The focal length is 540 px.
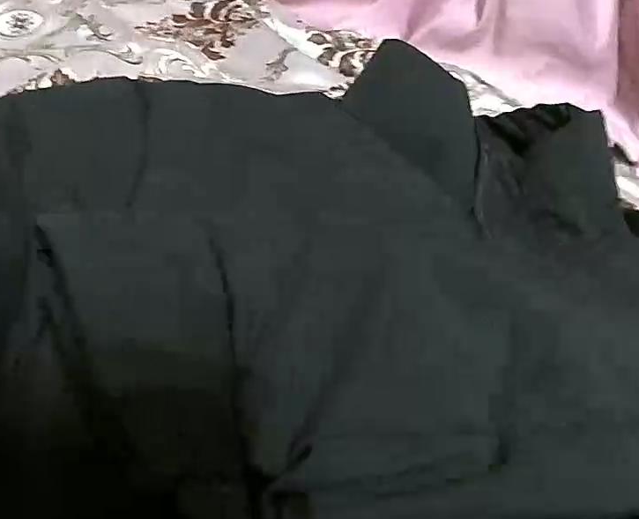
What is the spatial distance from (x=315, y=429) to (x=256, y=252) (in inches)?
2.49

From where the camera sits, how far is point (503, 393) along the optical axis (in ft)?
0.56

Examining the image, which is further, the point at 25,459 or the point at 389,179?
the point at 389,179

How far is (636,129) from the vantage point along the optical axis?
0.96 metres

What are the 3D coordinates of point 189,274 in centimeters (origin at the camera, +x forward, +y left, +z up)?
(16.1, 3.9, -0.4)

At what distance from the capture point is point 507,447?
157 millimetres

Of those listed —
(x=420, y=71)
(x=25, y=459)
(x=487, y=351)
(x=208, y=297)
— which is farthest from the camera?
(x=420, y=71)

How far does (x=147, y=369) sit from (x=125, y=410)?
1.3 centimetres

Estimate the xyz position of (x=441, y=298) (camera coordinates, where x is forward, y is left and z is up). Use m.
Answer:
(0.191, -0.043, -0.013)

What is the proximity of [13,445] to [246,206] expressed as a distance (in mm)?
115

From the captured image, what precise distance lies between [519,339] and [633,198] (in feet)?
2.46

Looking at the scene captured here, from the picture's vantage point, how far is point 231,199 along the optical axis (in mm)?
198

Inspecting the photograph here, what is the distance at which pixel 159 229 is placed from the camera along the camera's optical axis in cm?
17.2

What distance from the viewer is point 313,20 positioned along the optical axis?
3.197 feet

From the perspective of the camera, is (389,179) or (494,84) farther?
(494,84)

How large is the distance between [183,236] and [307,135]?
0.10 meters

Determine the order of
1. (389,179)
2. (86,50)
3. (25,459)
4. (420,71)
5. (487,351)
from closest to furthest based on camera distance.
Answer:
(25,459), (487,351), (389,179), (420,71), (86,50)

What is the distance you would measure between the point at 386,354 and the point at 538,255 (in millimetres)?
139

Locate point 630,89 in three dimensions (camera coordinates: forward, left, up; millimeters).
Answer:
(969, -652, 385)

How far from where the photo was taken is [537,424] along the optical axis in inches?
6.62

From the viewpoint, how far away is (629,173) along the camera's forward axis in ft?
2.85

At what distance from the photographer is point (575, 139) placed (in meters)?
0.34

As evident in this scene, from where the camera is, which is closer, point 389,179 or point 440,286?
point 440,286
